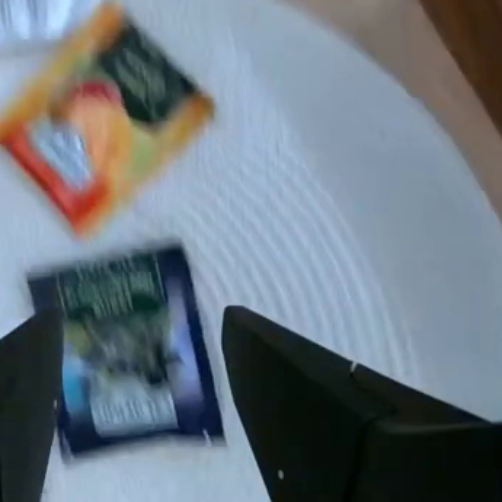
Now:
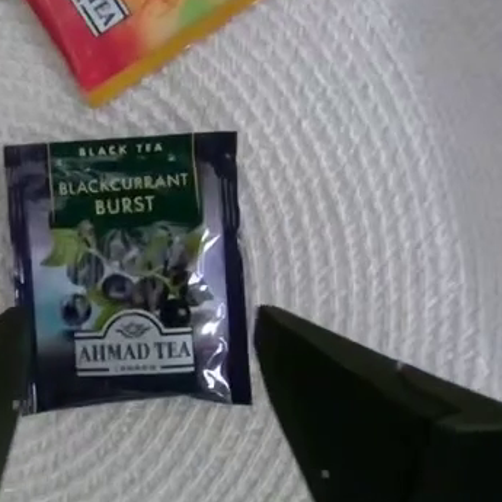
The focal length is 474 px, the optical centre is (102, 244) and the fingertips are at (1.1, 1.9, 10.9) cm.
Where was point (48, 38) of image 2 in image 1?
[47, 197]
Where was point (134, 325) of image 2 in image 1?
[130, 390]
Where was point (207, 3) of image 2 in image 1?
[150, 154]
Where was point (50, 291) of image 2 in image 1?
[72, 370]
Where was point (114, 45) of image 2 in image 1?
[90, 195]
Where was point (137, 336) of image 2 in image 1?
[133, 398]
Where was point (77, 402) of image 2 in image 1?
[99, 448]
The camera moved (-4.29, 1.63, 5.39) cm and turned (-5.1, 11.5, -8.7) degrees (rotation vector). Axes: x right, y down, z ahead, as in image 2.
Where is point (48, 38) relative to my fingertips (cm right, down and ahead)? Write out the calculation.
In image 1: (47, 197)
Lens distortion: small
With the camera's turn undone = (47, 197) rotated by (5.1, -11.5, 8.7) degrees = (-43, 135)
Shift in y = 135 - 38 = 97 px
Pixels from centre = 135 - 244 = -109 px
Depth = (focal length * move down - pixels from centre * move ahead) / shift = (474 * 1.63 - (-109) * 5.39) / 97 = (772.62 - (-587.51)) / 97 = 1360.13 / 97 = 14.0 cm
Right of the camera = (x - centre x) * depth / focal length = (48 - 102) * 14.0 / 474 = -1.6 cm
Down from the camera = (y - centre y) * depth / focal length = (38 - 244) * 14.0 / 474 = -6.1 cm
Offset = (right, down, depth) - fingertips = (-1.6, -6.1, 14.0) - (1.1, 1.9, 10.9) = (-2.7, -8.0, 3.1) cm
If I closed now, would that point be between the fingertips? no
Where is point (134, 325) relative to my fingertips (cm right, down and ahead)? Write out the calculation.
In image 1: (130, 390)
Lens distortion: small
With the camera's turn undone = (130, 390) rotated by (5.1, -11.5, 8.7) degrees = (16, 342)
Shift in x = 16 - 134 = -118 px
Pixels from centre = 16 - 102 = -86 px
Depth = (focal length * move right - pixels from centre * move ahead) / shift = (474 * (-4.29) - (-86) * 5.39) / (-118) = (-2033.46 - (-463.54)) / (-118) = -1569.92 / (-118) = 13.3 cm
Right of the camera = (x - centre x) * depth / focal length = (134 - 102) * 13.3 / 474 = 0.9 cm
Down from the camera = (y - centre y) * depth / focal length = (325 - 244) * 13.3 / 474 = 2.3 cm
Offset = (right, down, depth) - fingertips = (0.9, 2.3, 13.3) - (1.1, 1.9, 10.9) = (-0.2, 0.4, 2.4) cm
If I closed now, would that point be between the fingertips? no
